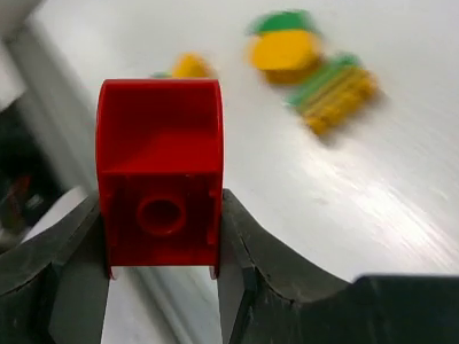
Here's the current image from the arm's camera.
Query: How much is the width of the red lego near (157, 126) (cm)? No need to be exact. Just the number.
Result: 3
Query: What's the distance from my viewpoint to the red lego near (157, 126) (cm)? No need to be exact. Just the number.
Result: 13
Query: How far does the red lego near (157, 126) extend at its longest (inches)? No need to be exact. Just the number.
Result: 2
